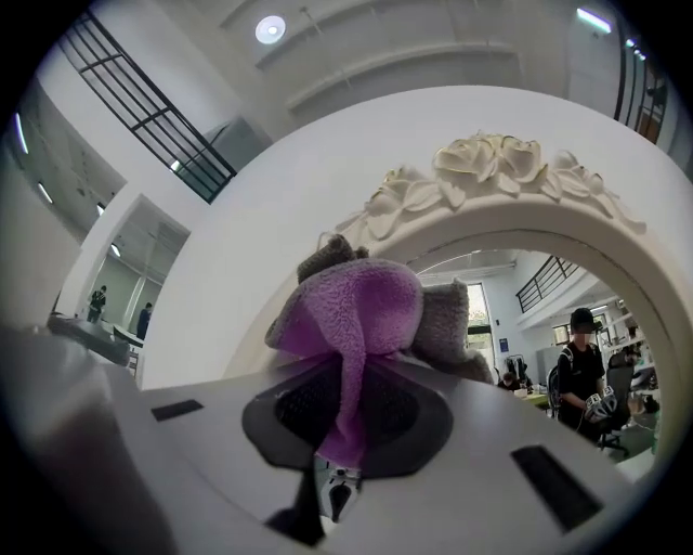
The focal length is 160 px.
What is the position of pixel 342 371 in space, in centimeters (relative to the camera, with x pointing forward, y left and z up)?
(9.0, 0.4, -5.7)

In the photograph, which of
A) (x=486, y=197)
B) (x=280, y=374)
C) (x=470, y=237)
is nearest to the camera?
(x=280, y=374)

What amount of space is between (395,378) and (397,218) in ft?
0.339

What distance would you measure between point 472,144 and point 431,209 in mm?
71

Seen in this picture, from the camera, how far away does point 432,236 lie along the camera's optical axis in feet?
0.381

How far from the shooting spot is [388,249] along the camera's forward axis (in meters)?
0.115

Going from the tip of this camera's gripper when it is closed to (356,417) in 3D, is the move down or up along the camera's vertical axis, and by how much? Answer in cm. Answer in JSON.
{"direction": "down", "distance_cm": 4.8}

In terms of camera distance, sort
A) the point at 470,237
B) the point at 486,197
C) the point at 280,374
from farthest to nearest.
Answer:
1. the point at 470,237
2. the point at 486,197
3. the point at 280,374

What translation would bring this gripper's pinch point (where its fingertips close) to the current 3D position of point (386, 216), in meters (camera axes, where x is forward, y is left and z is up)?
(0.011, -0.034, 0.098)

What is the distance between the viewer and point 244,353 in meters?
0.120

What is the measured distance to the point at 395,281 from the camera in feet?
0.294

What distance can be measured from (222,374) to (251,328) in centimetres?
6.1

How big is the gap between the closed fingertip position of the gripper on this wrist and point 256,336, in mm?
74

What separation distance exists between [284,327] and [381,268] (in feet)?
0.222

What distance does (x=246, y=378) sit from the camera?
2.44 inches

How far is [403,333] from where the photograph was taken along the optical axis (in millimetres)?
94

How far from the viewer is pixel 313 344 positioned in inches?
3.75

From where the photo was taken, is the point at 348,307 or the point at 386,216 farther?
the point at 386,216

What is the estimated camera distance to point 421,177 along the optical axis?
0.370ft

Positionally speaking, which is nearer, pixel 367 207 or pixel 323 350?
pixel 323 350

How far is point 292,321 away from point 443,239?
126 mm

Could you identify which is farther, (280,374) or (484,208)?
(484,208)

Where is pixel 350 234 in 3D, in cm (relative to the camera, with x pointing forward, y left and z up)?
(12.5, 0.0, 3.2)

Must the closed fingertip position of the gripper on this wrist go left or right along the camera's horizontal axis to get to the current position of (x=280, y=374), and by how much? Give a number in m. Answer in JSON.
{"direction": "left", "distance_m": 0.027}

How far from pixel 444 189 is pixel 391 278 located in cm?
8.4

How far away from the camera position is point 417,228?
0.110 m

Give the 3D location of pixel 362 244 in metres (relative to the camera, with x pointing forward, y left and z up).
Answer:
(0.120, -0.009, 0.023)
